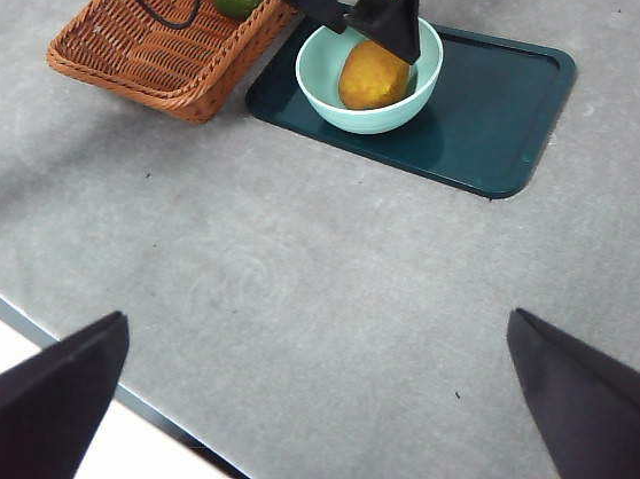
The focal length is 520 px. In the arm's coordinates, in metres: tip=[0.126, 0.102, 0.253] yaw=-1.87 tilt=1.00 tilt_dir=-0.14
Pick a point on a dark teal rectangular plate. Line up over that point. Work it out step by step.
Dark teal rectangular plate: at (477, 138)
Going straight down, the gripper lands at: (410, 473)
Offset right in the image: about 0.080 m
Offset up in the image: about 0.243 m
Image right, in the arm's axes = (cos(yaw), sin(yaw)) = (cos(-1.87), sin(-1.87)) = (-0.295, -0.956)
Image up, in the arm's axes = (-sin(yaw), cos(yaw)) = (0.956, -0.295)
Move = offset right * image right + offset up * image up = 0.080 * (-0.295, -0.956) + 0.243 * (0.956, -0.295) = (0.209, -0.148) m
Target = tip + move = (0.126, 0.102) + (0.209, -0.148) = (0.335, -0.046) m
Distance to move = sqrt(0.209^2 + (-0.148)^2) = 0.256 m
Lined up to begin with (within 0.02 m)? 0.256 >= 0.02, so no
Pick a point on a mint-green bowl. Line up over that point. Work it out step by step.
Mint-green bowl: at (325, 52)
Going straight down, the gripper lands at: (410, 473)
Offset right in the image: about -0.037 m
Offset up in the image: about 0.321 m
Image right, in the arm's axes = (cos(yaw), sin(yaw)) = (cos(-1.87), sin(-1.87)) = (-0.295, -0.956)
Image up, in the arm's axes = (-sin(yaw), cos(yaw)) = (0.956, -0.295)
Move = offset right * image right + offset up * image up = -0.037 * (-0.295, -0.956) + 0.321 * (0.956, -0.295) = (0.318, -0.059) m
Target = tip + move = (0.126, 0.102) + (0.318, -0.059) = (0.444, 0.043) m
Distance to move = sqrt(0.318^2 + (-0.059)^2) = 0.323 m
Lined up to begin with (within 0.02 m)? 0.323 >= 0.02, so no
